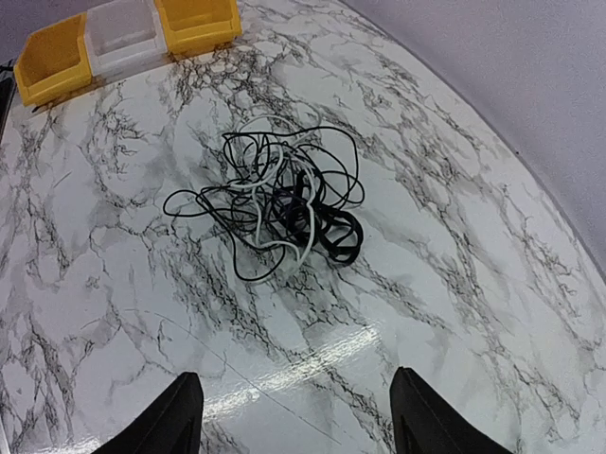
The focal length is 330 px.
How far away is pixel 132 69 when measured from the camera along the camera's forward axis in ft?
1.41

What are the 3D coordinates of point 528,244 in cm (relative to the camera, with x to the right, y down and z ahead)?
(28.1, 2.4, 32.3)

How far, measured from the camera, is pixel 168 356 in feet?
0.79

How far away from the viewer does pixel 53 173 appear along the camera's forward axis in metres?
0.32

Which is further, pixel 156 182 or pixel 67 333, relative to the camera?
pixel 156 182

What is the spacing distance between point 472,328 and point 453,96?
14.38 inches

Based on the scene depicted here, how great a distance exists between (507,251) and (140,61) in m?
0.56

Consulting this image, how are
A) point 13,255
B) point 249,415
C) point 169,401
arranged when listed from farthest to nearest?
point 13,255
point 249,415
point 169,401

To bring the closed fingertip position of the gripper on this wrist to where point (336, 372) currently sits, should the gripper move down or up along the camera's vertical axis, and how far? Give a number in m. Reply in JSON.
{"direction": "down", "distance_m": 0.068}

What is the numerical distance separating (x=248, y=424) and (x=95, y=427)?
5.17 inches

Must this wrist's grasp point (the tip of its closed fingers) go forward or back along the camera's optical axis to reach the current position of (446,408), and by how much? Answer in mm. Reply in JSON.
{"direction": "back", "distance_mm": 26}

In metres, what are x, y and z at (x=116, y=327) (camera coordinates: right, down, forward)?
(-0.155, 0.090, 0.245)

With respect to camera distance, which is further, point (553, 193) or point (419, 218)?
point (553, 193)

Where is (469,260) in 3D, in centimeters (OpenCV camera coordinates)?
(18.1, 3.7, 30.7)

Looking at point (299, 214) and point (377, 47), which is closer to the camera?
point (299, 214)

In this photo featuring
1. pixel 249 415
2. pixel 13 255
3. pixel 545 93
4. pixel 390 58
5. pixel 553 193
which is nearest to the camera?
pixel 249 415

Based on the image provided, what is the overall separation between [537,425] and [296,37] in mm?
640

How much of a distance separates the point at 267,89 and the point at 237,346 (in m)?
0.33

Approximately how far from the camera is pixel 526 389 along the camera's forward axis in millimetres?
238

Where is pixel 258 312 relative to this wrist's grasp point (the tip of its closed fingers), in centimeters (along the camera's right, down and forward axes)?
(-3.1, 2.2, 17.2)

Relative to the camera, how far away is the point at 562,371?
245 mm

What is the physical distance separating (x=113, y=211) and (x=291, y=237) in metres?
0.19

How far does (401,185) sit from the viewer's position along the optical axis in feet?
1.14

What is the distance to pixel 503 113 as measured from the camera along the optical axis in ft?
1.38

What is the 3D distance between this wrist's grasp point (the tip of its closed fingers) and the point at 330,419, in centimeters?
16.8

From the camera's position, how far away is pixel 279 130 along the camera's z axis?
0.38 m

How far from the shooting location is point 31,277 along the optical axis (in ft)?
0.84
